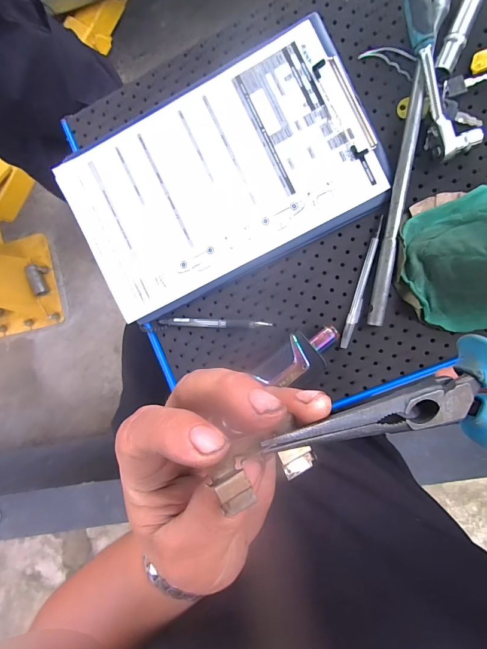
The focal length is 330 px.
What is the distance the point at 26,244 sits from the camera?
1.484 m

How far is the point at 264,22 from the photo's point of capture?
0.396 metres

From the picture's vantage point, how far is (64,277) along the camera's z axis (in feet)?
4.893

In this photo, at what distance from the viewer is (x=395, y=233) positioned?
0.364 metres

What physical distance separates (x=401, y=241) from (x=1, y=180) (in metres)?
1.383

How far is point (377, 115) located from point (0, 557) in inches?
89.35

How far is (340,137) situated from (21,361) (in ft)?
5.458

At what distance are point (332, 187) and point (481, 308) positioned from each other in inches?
8.12

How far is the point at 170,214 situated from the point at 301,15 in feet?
0.885

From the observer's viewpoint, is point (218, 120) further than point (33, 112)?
No

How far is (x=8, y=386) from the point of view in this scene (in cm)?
157.3

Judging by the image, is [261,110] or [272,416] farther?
[261,110]

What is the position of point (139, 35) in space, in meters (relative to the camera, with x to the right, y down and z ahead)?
(-0.427, -1.193, 1.415)

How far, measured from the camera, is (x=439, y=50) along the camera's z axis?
0.353 meters

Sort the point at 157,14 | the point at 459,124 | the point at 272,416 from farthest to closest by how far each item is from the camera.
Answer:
the point at 157,14
the point at 459,124
the point at 272,416

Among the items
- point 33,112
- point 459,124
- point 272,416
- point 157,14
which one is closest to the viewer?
point 272,416

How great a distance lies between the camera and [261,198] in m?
0.396

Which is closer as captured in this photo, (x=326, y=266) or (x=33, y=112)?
(x=326, y=266)

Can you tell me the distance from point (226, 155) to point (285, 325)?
21.5 cm

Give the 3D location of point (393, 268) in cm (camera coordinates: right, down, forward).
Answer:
(16.7, -6.2, 36.8)

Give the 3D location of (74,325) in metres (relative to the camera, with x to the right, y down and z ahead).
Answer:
(-0.750, 0.005, 1.501)

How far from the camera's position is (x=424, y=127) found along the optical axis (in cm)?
36.4

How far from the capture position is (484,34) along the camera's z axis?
1.187 feet
